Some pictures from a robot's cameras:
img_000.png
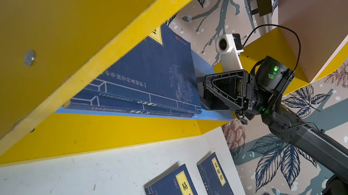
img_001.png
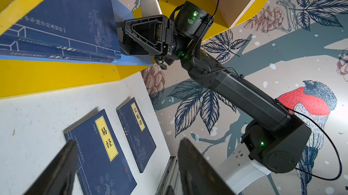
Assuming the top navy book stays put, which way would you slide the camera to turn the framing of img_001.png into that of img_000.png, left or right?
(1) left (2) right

1

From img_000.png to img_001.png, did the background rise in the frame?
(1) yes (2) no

1

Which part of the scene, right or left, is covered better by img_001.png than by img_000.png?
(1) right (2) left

1

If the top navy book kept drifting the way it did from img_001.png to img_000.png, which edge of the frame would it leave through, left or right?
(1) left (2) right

2

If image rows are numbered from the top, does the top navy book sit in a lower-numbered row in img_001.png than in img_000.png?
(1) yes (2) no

1

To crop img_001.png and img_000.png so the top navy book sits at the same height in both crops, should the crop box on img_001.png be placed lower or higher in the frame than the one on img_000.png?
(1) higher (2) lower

1

